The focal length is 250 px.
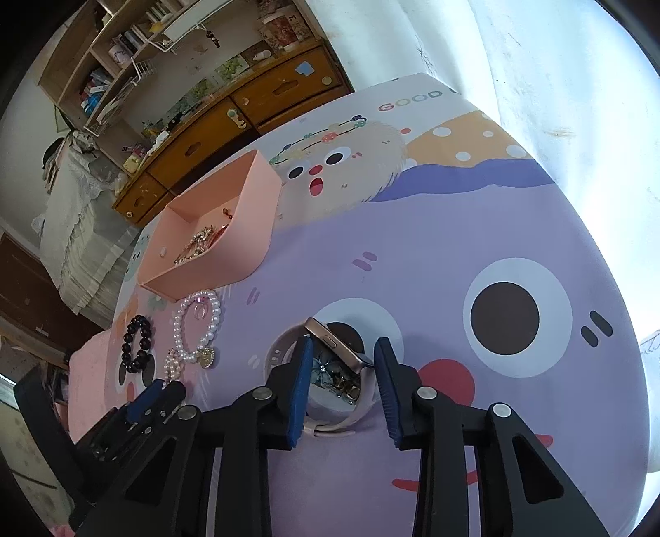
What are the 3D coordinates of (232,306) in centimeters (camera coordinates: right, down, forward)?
(-9.2, 1.8, 19.8)

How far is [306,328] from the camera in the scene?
0.422 ft

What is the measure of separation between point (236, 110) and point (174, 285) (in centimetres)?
74.3

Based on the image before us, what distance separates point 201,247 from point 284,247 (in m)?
0.114

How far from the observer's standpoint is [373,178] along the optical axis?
0.641 feet

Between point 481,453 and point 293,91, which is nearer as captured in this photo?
point 481,453

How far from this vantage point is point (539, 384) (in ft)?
0.301

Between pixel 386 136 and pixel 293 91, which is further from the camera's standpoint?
pixel 293 91

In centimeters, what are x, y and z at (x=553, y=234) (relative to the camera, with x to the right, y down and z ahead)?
(13.4, -3.2, 11.6)

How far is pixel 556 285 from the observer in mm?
106

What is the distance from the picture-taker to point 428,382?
118 millimetres

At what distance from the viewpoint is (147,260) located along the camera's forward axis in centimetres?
23.9

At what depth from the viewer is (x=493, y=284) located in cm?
12.4

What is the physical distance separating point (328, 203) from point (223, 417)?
177mm

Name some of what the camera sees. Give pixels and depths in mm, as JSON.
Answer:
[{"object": "blue flower clip", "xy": [321, 366], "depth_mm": 131}]

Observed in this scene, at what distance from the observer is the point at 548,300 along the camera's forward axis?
10.6 centimetres

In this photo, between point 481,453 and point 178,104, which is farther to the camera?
point 178,104

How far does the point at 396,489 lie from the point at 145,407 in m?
0.189
